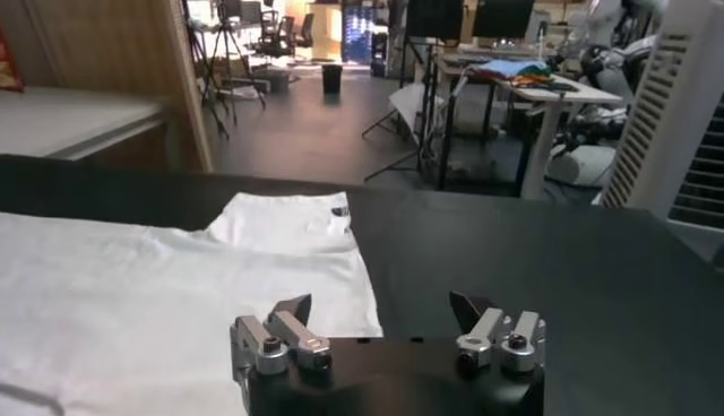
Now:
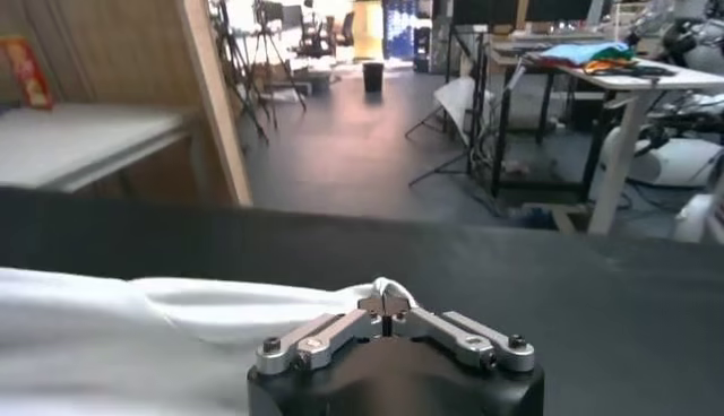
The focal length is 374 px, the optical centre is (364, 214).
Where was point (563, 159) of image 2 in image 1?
[501, 161]
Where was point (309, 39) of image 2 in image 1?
[268, 37]
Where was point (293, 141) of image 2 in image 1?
[253, 137]
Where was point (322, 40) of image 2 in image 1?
[282, 39]
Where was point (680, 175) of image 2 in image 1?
[590, 177]
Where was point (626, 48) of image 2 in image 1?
[545, 66]
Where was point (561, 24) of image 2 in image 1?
[503, 40]
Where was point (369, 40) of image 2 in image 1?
[328, 42]
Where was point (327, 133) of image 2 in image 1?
[286, 131]
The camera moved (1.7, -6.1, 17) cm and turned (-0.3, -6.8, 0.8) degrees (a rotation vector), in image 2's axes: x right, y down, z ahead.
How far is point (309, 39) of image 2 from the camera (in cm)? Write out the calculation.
Same point in image 1: (268, 37)
Lens distortion: small
With the camera's turn undone = (268, 37) rotated by (0.3, 6.8, -0.8) degrees = (312, 40)
Shift in x = 312 - 309 = 3 px, too small to triangulate
Depth by eye ≈ 569.6 cm
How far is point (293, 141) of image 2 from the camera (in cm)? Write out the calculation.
Same point in image 1: (253, 137)
Lens distortion: small
With the camera's turn undone = (253, 137) rotated by (0.3, 6.8, -0.8) degrees = (299, 138)
Shift in x = 299 - 293 = 6 px, too small to triangulate
Depth by eye ≈ 330.5 cm
